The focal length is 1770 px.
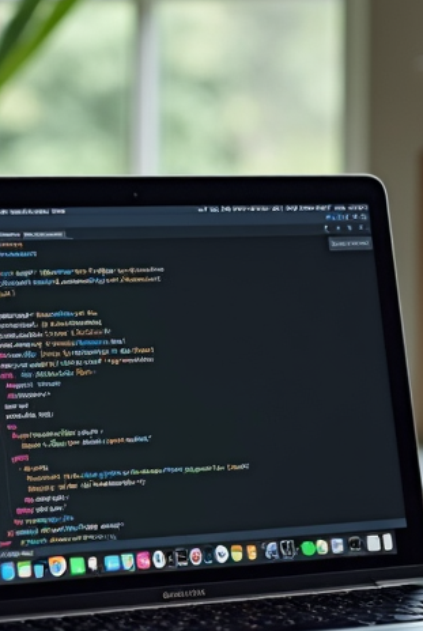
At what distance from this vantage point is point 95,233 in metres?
1.24

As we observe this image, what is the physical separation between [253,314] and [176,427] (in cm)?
11

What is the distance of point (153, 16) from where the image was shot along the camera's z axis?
3.62 metres

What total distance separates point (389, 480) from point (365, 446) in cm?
3

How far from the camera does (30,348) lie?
1195mm

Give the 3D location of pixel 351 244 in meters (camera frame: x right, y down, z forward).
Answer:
(0.11, -0.05, 1.33)

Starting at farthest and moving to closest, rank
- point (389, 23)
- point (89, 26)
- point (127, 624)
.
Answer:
point (89, 26), point (389, 23), point (127, 624)

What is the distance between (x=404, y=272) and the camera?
124 inches

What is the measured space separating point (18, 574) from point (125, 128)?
2.59 metres

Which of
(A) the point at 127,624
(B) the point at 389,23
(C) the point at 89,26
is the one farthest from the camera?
(C) the point at 89,26

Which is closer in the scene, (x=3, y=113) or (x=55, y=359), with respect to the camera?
(x=55, y=359)

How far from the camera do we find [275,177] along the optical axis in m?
1.31

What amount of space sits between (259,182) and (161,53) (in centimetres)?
236

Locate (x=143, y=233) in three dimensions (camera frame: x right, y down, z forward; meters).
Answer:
(-0.05, -0.06, 1.26)

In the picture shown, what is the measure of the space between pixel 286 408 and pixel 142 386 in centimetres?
11

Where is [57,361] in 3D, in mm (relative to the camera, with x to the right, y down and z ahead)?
(-104, 31, 1198)

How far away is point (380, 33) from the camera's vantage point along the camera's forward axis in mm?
3142

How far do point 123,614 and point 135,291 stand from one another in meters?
0.23

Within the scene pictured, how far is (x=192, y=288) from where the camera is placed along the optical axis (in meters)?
1.26

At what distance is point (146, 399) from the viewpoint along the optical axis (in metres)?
1.22

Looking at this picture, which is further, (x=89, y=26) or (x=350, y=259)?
(x=89, y=26)

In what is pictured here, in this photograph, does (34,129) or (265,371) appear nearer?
(265,371)

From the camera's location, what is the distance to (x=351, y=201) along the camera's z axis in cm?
134
